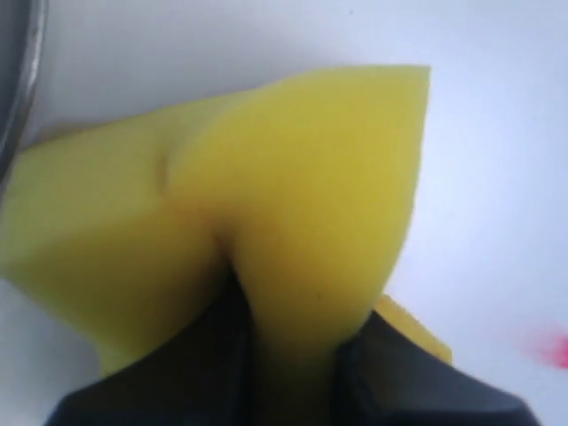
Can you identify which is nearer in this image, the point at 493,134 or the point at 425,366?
the point at 425,366

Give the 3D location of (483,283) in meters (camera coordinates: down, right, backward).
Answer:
(0.034, 0.077, -0.169)

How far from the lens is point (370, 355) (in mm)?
76

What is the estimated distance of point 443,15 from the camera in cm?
14.5

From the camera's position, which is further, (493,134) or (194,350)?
(493,134)

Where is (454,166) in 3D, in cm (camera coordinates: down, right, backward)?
(-1.0, 6.1, -15.7)

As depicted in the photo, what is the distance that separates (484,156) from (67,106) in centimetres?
13.9

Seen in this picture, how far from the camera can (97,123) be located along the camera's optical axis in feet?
0.438

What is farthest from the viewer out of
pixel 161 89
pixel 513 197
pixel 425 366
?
pixel 513 197

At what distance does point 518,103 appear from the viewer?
156mm

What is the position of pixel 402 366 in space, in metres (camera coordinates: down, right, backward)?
(0.028, 0.019, -0.071)

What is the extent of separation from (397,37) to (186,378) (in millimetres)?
123

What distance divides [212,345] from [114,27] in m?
0.099

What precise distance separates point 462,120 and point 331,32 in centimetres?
5.6

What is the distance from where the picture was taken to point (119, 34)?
130 mm

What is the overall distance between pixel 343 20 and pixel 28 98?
3.86 inches

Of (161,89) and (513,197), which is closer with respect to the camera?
(161,89)

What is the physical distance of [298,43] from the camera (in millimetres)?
139

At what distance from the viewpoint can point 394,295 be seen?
164mm

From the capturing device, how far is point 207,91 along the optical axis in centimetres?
13.7

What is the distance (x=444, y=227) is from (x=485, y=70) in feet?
0.185

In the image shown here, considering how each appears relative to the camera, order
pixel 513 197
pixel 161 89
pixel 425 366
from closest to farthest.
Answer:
pixel 425 366
pixel 161 89
pixel 513 197

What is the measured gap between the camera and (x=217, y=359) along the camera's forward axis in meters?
0.072
